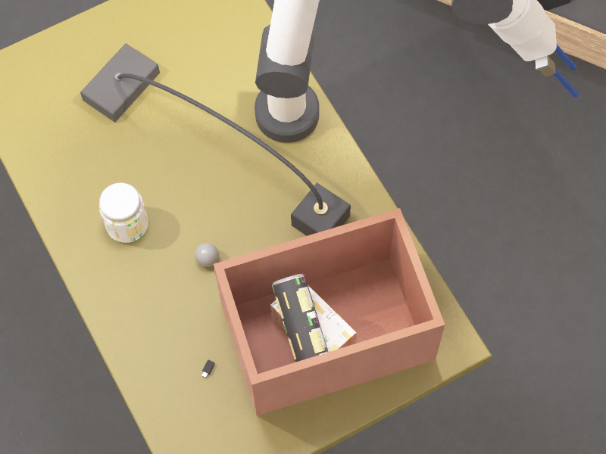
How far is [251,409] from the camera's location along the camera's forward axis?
2.106 meters

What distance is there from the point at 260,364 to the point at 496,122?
4.129 ft

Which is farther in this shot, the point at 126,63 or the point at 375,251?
the point at 126,63

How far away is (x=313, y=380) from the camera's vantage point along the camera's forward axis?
202.4 centimetres

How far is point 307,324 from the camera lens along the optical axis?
2.016 meters

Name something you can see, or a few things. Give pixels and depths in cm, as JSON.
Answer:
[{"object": "ball", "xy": [207, 254], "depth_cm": 217.1}]

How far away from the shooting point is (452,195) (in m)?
3.098

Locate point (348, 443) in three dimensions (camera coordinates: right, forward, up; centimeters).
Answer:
(9.7, 286.8, -46.5)

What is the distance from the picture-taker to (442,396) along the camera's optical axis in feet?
9.538

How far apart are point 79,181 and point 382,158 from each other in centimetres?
104.2

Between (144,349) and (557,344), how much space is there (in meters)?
1.149

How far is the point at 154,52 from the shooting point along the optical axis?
7.768ft

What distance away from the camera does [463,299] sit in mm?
2996

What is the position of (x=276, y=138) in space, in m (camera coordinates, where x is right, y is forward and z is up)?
(-0.045, 2.281, 0.151)

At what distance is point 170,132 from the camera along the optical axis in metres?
2.304

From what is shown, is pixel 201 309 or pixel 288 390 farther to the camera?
pixel 201 309

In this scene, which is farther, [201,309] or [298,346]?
[201,309]

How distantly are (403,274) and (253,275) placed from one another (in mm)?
241
